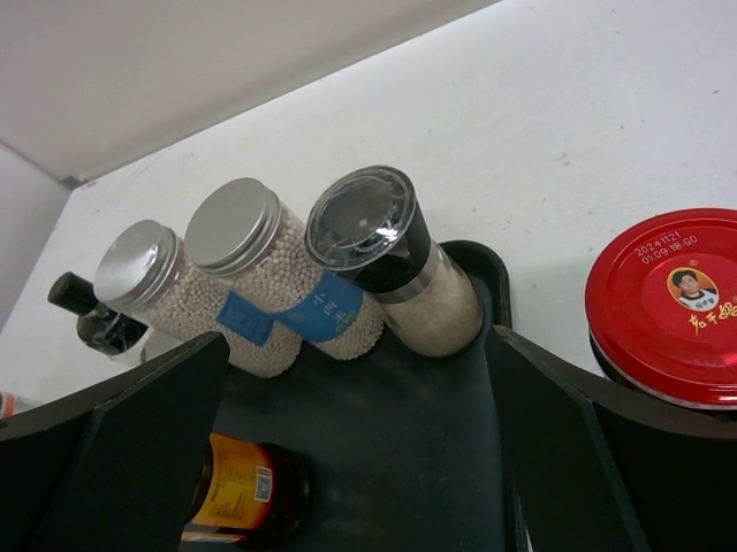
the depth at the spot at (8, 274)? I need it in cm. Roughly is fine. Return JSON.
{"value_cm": 73}
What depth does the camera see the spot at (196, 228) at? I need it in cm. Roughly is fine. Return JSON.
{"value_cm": 25}
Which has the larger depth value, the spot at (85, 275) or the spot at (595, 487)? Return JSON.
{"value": "spot at (85, 275)"}
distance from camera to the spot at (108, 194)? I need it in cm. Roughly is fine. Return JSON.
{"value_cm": 70}
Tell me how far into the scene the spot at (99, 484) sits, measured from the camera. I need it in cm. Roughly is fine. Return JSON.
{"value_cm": 8}
